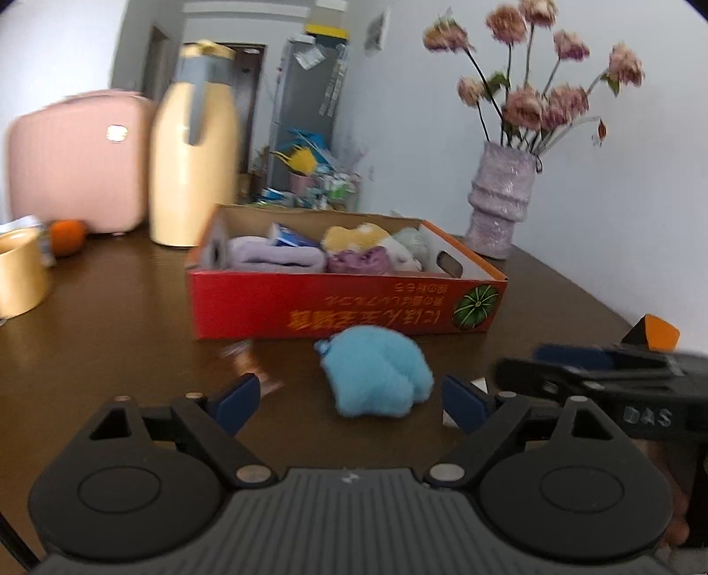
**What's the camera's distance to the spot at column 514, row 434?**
approx. 75 mm

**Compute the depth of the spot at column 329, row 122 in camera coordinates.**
approx. 2738 mm

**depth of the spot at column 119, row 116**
approx. 348 mm

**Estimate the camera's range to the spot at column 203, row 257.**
approx. 287 mm

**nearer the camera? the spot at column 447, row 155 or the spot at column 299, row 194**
the spot at column 447, row 155

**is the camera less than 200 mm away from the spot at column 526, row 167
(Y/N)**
N

